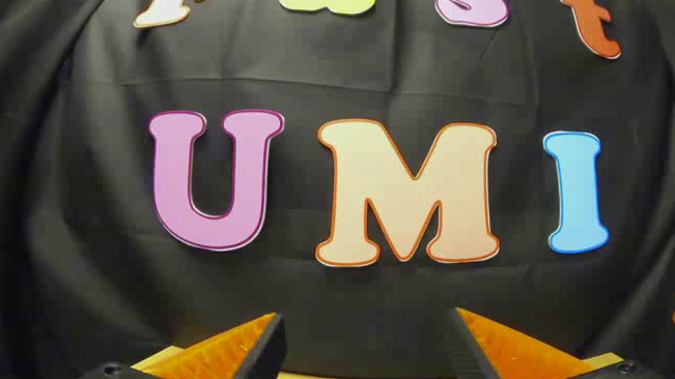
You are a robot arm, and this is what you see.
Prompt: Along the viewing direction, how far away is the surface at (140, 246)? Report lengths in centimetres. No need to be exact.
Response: 62

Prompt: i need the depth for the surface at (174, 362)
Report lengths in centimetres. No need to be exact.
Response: 9

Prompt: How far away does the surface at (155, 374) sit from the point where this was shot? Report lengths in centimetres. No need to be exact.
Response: 8

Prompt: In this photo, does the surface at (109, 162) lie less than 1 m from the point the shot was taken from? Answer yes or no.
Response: Yes.

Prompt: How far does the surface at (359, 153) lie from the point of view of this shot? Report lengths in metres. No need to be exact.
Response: 0.60

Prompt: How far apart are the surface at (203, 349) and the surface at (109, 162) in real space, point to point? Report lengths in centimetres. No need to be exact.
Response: 73

